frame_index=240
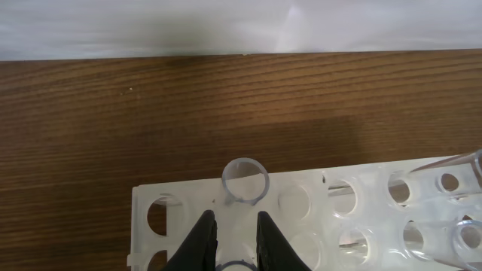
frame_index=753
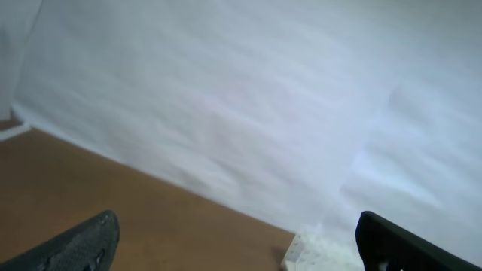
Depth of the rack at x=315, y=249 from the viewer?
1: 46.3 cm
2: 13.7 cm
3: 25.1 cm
1
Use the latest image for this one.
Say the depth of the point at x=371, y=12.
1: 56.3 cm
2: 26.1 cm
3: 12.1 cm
1
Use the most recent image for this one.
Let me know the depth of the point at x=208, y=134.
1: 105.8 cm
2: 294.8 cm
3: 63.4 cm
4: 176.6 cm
3
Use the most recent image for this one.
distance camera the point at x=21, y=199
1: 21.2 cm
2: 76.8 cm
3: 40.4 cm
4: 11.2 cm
3
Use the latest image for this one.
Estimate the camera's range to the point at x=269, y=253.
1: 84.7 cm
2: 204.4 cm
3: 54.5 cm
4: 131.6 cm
3
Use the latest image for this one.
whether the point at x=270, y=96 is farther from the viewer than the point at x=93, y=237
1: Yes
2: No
1
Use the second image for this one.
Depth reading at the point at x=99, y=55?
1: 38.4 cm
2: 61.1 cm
2
